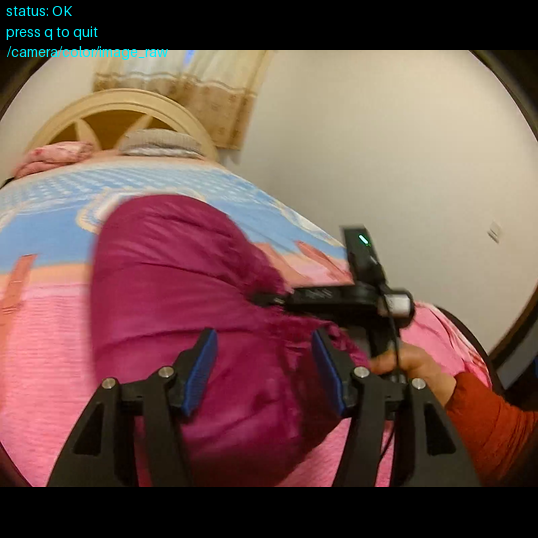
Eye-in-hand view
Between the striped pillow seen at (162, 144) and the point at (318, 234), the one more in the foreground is the point at (318, 234).
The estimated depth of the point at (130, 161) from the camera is 31.7 inches.
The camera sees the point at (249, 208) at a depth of 24.5 inches.
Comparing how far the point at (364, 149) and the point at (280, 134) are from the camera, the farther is the point at (280, 134).
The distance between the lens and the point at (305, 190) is 64.2 inches.
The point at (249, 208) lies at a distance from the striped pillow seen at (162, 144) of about 39.4 inches.
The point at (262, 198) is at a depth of 30.0 inches.
